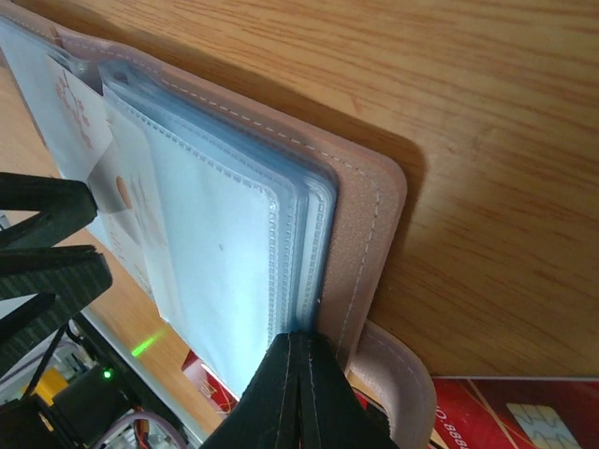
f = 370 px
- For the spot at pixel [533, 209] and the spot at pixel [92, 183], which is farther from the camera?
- the spot at pixel [92, 183]
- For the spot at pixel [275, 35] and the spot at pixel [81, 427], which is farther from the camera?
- the spot at pixel [81, 427]
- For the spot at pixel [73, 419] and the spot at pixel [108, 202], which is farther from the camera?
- the spot at pixel [73, 419]
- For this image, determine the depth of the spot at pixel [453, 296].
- approx. 0.064 meters
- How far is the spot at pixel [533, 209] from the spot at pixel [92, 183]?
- approx. 0.136 meters
